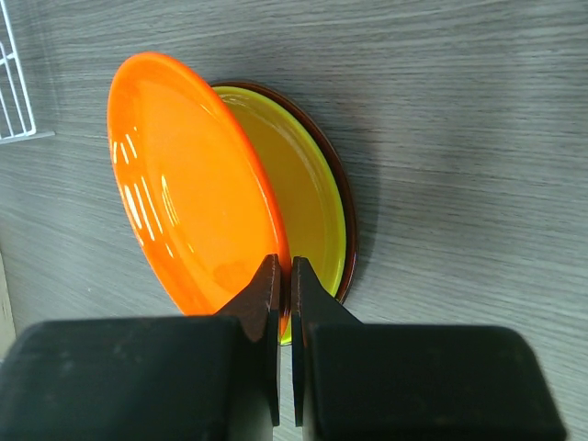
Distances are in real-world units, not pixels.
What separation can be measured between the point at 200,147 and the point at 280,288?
0.326ft

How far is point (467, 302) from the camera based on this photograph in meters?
0.17

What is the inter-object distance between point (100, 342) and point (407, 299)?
0.567ft

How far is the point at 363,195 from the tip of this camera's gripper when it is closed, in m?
0.06

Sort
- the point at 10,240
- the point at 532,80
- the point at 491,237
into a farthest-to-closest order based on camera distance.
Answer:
the point at 10,240
the point at 491,237
the point at 532,80

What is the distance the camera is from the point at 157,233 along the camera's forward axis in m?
0.22

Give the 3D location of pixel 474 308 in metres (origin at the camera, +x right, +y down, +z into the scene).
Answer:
(0.084, 0.042, 0.168)

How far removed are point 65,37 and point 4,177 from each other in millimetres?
216

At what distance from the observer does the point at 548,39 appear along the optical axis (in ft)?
0.44

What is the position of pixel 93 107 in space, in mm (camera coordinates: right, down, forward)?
(-165, -92, 291)

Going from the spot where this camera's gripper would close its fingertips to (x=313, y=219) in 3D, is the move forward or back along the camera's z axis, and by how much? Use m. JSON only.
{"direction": "forward", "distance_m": 0.023}

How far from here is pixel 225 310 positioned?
8.8 centimetres

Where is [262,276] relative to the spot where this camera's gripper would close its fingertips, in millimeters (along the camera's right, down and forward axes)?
(-8, 0, -34)

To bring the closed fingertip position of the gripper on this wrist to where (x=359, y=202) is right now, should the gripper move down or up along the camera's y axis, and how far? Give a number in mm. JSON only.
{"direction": "up", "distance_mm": 27}

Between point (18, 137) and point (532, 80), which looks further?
point (18, 137)

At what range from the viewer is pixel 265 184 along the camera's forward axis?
0.12 meters

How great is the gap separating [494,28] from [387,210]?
3.45 inches

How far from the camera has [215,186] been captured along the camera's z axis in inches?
7.17

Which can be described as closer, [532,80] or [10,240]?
[532,80]

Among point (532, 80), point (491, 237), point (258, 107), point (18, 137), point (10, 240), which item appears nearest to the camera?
point (532, 80)

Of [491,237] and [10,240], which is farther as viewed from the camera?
[10,240]

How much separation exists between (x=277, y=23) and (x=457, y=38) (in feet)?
0.30

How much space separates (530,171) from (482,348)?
14.1 centimetres

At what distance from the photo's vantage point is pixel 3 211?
434 mm

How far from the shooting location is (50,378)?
3.1 centimetres

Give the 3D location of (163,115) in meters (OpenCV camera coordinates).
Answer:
(-0.065, -0.052, 0.177)

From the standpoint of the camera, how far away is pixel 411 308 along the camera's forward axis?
0.608 ft
